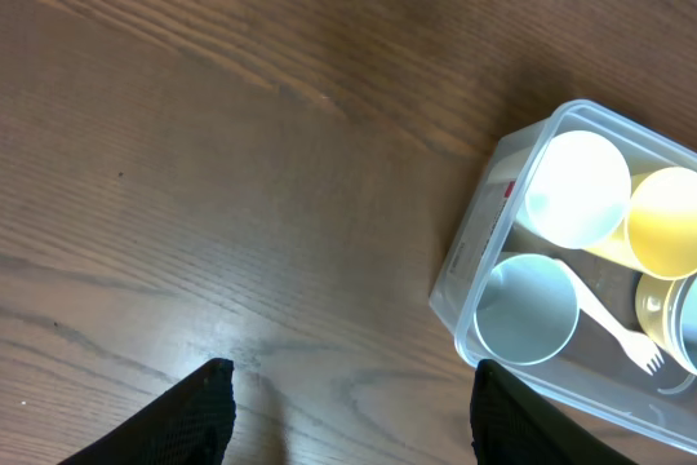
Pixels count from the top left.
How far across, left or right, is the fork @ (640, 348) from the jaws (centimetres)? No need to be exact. right 27 cm
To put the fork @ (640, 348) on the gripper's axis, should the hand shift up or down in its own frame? down
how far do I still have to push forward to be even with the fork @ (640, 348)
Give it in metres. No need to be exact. 0.23 m
